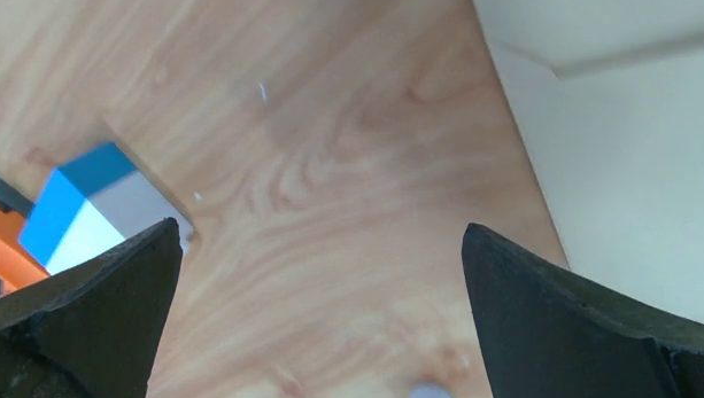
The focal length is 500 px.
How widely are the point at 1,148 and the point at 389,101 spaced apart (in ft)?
0.73

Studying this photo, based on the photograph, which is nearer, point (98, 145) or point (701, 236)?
point (701, 236)

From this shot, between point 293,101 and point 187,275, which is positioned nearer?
point 293,101

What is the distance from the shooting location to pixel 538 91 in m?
0.15

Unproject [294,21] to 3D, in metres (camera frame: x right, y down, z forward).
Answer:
(-0.020, -0.061, 0.167)

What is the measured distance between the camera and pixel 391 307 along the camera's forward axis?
21.0 cm

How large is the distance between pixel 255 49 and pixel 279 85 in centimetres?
1.5

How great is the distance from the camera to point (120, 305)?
0.335ft

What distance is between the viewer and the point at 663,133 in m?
0.14

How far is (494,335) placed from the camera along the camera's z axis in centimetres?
12.5

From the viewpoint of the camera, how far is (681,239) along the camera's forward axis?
15.6 centimetres

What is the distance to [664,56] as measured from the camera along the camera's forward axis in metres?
0.14

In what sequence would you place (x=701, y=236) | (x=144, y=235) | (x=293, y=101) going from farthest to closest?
(x=293, y=101)
(x=701, y=236)
(x=144, y=235)

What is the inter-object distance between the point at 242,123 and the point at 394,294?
9.2 cm

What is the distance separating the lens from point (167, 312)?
0.14 meters

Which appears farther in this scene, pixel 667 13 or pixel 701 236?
pixel 701 236

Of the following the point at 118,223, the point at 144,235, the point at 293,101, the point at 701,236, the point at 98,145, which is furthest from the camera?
the point at 98,145

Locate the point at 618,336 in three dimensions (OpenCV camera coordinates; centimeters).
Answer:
(3.9, 2.0, 7.6)

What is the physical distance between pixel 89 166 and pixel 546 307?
193mm

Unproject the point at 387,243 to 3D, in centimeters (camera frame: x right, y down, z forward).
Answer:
(1.4, 1.7, 19.6)

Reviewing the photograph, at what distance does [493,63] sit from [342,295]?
0.12 m

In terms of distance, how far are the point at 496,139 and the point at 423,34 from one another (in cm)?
4.1

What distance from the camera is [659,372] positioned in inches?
2.62
